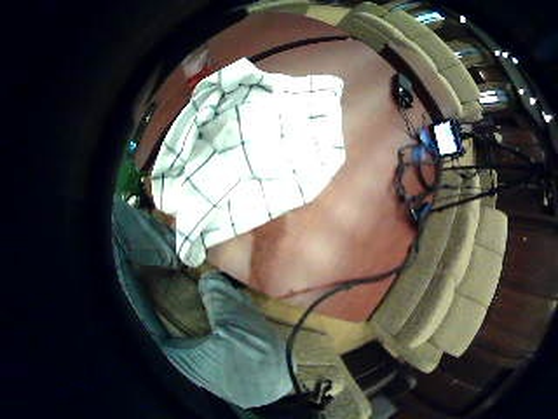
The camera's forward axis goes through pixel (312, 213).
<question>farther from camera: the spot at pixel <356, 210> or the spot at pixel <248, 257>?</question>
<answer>the spot at pixel <356, 210></answer>
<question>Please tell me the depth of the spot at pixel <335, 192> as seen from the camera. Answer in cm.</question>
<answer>23.7cm</answer>
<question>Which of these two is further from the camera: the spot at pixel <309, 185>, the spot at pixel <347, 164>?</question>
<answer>the spot at pixel <347, 164></answer>
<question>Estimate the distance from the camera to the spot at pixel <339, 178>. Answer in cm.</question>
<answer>23.7cm</answer>
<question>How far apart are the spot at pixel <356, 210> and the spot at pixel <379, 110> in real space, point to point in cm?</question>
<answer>28.0cm</answer>
